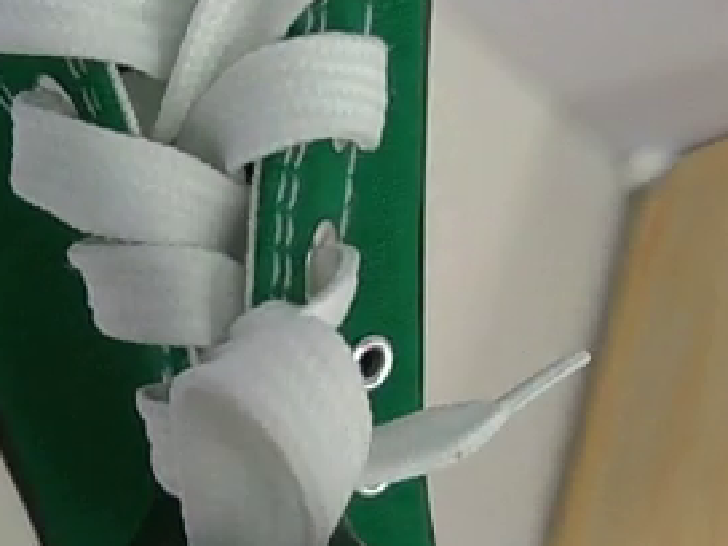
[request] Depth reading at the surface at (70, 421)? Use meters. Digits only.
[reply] 0.133
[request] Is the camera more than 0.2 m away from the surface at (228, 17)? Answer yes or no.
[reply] No.
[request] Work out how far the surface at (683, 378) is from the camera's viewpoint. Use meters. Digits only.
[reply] 0.597
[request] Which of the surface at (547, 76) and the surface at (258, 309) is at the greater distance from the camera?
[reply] surface at (547, 76)
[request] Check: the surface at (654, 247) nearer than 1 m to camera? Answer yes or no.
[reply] Yes.
